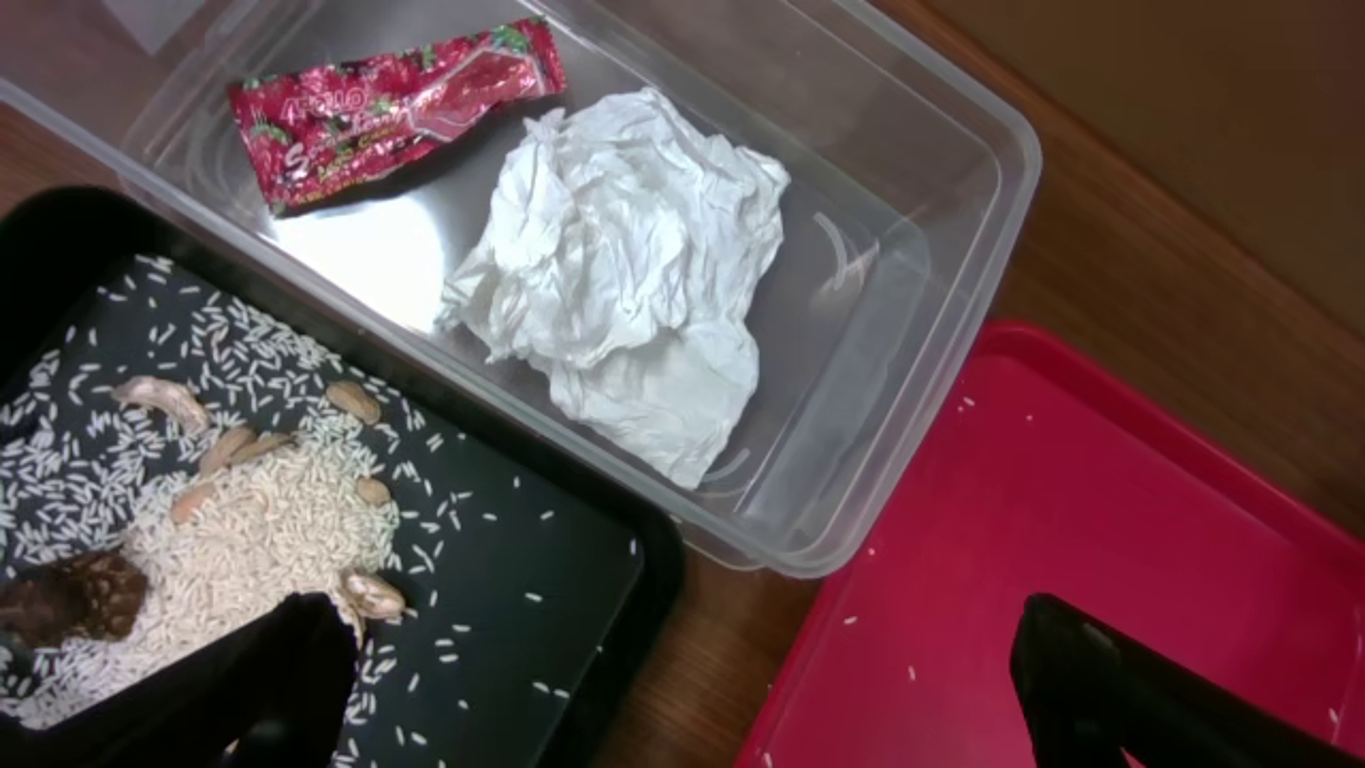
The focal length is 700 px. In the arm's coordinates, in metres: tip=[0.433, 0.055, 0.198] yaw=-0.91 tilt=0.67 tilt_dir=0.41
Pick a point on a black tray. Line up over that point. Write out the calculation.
Black tray: at (593, 557)
Where the gripper would land: (585, 553)
Offset right in the image ≈ 0.004 m
Offset up in the image ≈ -0.002 m
Image right, in the arm's axes = (cos(yaw), sin(yaw)) = (cos(-0.91), sin(-0.91)) = (0.614, -0.790)
Image up, in the arm's axes = (-sin(yaw), cos(yaw)) = (0.790, 0.614)
Move = offset right * image right + offset up * image up = 0.004 * (0.614, -0.790) + (-0.002) * (0.790, 0.614) = (0.001, -0.004) m
Goal = tip + move = (0.433, 0.055) + (0.001, -0.004) = (0.434, 0.051) m
Length of the move = sqrt(0.001^2 + (-0.004)^2) = 0.004 m
Lined up to begin with (within 0.02 m)? 0.004 < 0.02, so yes
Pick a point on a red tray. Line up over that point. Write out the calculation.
Red tray: at (1063, 498)
Where the gripper would land: (585, 553)
Offset right in the image ≈ 0.233 m
Offset up in the image ≈ 0.026 m
Image right, in the arm's axes = (cos(yaw), sin(yaw)) = (cos(-0.91), sin(-0.91)) = (0.614, -0.790)
Image up, in the arm's axes = (-sin(yaw), cos(yaw)) = (0.790, 0.614)
Move = offset right * image right + offset up * image up = 0.233 * (0.614, -0.790) + 0.026 * (0.790, 0.614) = (0.164, -0.168) m
Goal = tip + move = (0.433, 0.055) + (0.164, -0.168) = (0.597, -0.113) m
Length of the move = sqrt(0.164^2 + (-0.168)^2) = 0.235 m
Lined up to begin with (within 0.02 m)? 0.235 >= 0.02, so no
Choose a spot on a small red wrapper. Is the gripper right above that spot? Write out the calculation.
Small red wrapper: at (338, 120)
Where the gripper would land: (585, 553)
Offset right in the image ≈ -0.111 m
Offset up in the image ≈ 0.177 m
Image right, in the arm's axes = (cos(yaw), sin(yaw)) = (cos(-0.91), sin(-0.91)) = (0.614, -0.790)
Image up, in the arm's axes = (-sin(yaw), cos(yaw)) = (0.790, 0.614)
Move = offset right * image right + offset up * image up = -0.111 * (0.614, -0.790) + 0.177 * (0.790, 0.614) = (0.072, 0.196) m
Goal = tip + move = (0.433, 0.055) + (0.072, 0.196) = (0.505, 0.251) m
Length of the move = sqrt(0.072^2 + 0.196^2) = 0.209 m
Lined up (within 0.02 m)? 0.209 >= 0.02, so no
